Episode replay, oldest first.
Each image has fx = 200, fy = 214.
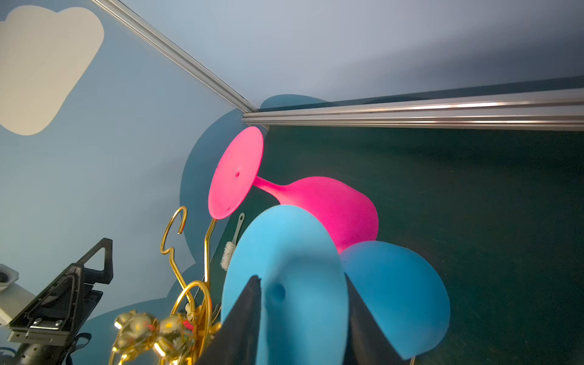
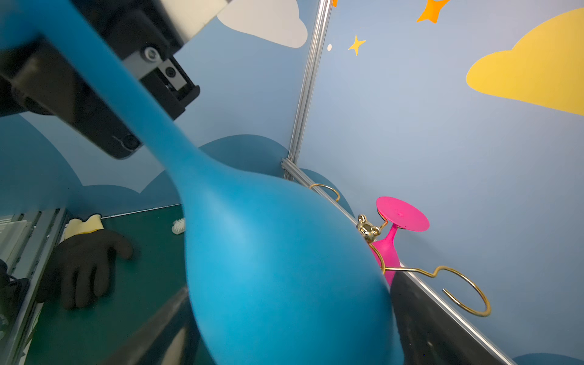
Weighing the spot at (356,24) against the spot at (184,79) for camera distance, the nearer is the spot at (184,79).
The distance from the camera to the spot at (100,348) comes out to thirty-five centimetres.
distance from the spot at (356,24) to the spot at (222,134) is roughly fifty-three centimetres
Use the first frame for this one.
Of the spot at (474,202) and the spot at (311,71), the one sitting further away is the spot at (311,71).
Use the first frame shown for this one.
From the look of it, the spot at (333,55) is thirty-six centimetres from the camera.
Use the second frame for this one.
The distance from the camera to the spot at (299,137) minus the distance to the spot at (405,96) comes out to thirty-five centimetres.
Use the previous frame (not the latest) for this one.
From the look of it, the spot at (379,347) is six centimetres from the camera.
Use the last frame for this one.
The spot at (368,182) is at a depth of sixty-three centimetres.
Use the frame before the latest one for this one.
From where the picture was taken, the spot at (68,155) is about fifty-two centimetres away.
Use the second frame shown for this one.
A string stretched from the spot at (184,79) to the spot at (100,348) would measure forty-seven centimetres.
